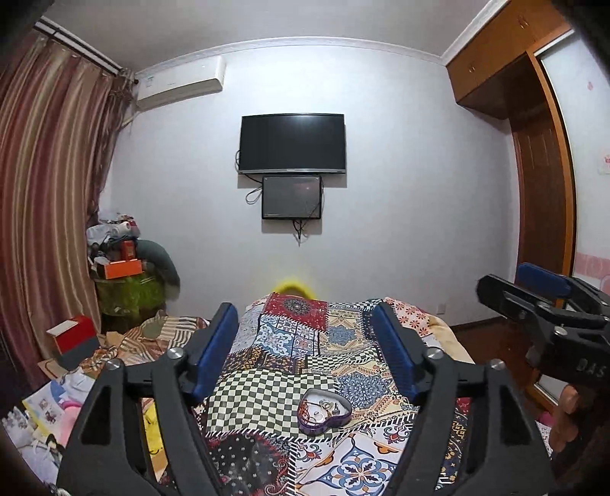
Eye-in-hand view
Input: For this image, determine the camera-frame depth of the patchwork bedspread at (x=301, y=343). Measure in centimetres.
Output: Around 69.9 centimetres
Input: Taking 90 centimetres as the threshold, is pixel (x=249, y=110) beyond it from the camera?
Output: Yes
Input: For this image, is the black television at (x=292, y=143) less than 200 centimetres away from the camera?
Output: Yes
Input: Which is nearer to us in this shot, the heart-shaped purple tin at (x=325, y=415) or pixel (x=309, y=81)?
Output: The heart-shaped purple tin at (x=325, y=415)
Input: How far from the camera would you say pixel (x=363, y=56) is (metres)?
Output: Around 1.426 metres
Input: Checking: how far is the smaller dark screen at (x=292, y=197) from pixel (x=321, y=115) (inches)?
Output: Around 24.2 inches
